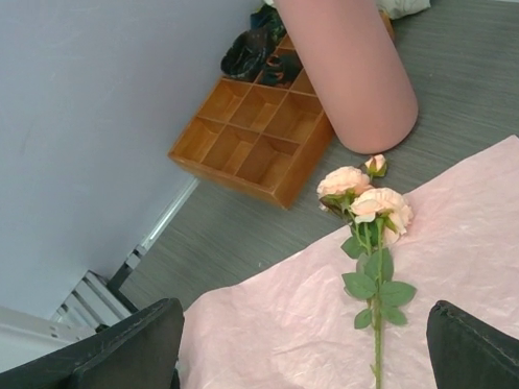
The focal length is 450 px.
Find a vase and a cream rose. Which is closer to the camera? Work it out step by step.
Vase: pixel (344, 46), depth ≈ 49.7 cm
Cream rose: pixel (381, 200), depth ≈ 55.6 cm
Depths: 49.7 < 55.6
Answer: vase
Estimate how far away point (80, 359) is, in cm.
9.3
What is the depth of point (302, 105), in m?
0.725
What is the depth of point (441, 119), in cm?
63.0
